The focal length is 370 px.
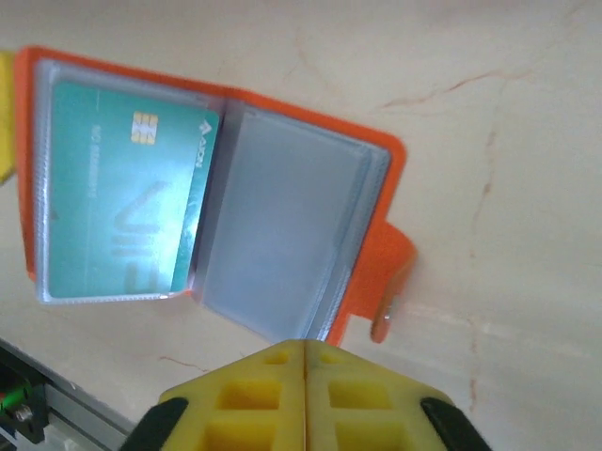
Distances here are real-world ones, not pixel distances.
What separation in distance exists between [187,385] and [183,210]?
0.103m

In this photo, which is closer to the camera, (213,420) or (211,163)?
(213,420)

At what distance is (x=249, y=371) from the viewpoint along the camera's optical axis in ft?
0.241

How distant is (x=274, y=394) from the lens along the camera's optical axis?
7.2 centimetres

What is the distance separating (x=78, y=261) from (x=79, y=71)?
72mm

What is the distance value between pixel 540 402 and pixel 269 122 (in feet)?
0.469

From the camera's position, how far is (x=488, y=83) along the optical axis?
4.46 inches

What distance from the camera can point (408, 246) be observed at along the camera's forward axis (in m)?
0.136

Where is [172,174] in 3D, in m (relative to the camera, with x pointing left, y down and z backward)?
(0.051, -0.021, -0.150)

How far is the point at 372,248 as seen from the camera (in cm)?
14.2

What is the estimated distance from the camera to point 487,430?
0.137m

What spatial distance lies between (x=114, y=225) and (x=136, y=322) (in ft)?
0.339

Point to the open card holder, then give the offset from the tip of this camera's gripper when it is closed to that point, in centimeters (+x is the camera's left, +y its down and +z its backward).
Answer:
[282, 216], offset (0.8, -3.7, -6.4)

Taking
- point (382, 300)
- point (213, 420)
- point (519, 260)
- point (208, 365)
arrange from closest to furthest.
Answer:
point (213, 420) < point (519, 260) < point (382, 300) < point (208, 365)

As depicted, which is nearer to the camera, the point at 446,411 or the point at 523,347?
the point at 446,411

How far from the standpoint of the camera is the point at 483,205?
0.121 m

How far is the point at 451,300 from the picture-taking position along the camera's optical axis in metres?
0.133

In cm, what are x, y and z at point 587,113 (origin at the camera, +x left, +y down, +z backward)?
(-8.2, -3.2, -10.4)
